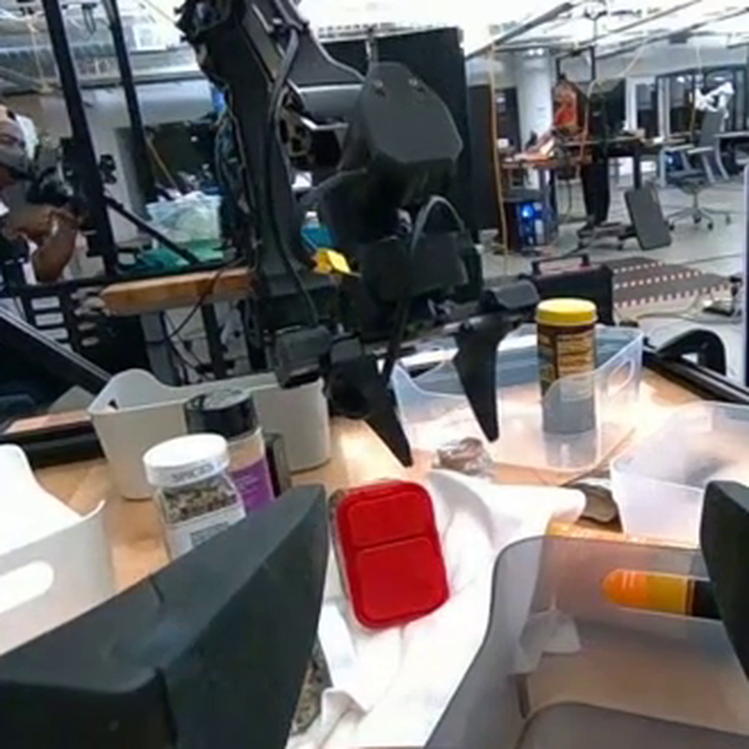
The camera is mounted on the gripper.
Q: Taking rightward in the camera view as positive, is the sideways position of the jar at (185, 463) minus that of the gripper positive or negative?
A: Negative.
Q: Suppose the robot wants the jar dead centre in its view. Should it rotate the camera right or left?
A: Left.
